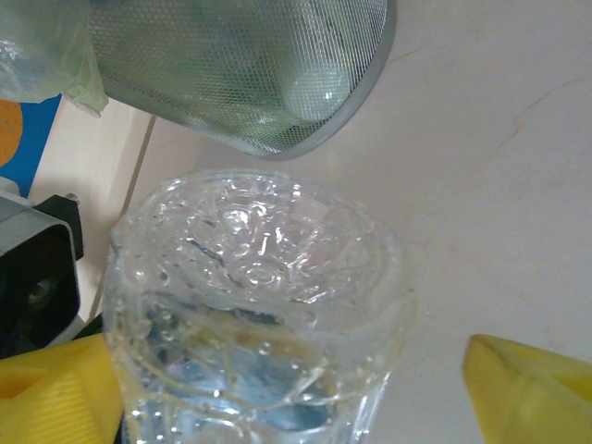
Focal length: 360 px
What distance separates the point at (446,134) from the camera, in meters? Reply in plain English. Relative to the camera, the point at (446,134) sits at a depth of 0.245m.
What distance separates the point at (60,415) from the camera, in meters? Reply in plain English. Relative to the camera, the point at (60,415) sits at a depth of 0.068m.
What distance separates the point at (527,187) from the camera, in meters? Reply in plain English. Relative to the camera, the point at (527,187) sits at a depth of 0.203m.
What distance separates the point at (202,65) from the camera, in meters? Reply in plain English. Relative to the camera, the point at (202,65) sits at a depth of 0.243m.
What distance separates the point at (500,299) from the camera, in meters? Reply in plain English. Relative to the camera, the point at (500,299) sits at a depth of 0.199m.
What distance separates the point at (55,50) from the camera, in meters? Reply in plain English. Relative to the camera, the point at (55,50) sits at a depth of 0.186m.
